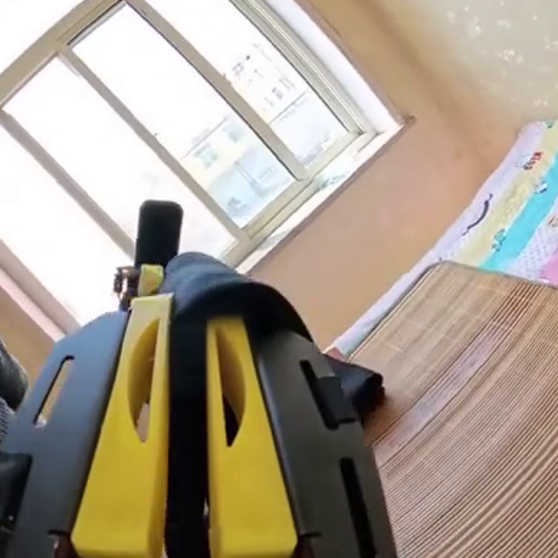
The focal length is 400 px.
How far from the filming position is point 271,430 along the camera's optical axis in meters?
0.08

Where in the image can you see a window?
(135, 97)

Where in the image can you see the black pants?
[189,426]

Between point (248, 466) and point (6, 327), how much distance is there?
1.75 metres

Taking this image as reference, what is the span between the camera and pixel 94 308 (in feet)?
5.34

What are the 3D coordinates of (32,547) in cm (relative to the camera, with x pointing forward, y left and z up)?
(4.8, 3.8, -4.4)

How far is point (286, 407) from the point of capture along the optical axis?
0.08 metres

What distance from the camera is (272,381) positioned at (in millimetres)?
90

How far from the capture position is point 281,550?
0.06 meters

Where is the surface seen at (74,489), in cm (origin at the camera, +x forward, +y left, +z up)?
(5.8, 3.5, -3.7)

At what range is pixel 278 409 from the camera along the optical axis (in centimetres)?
8.3

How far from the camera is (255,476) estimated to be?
69mm

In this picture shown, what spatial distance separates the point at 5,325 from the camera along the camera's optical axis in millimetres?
1405
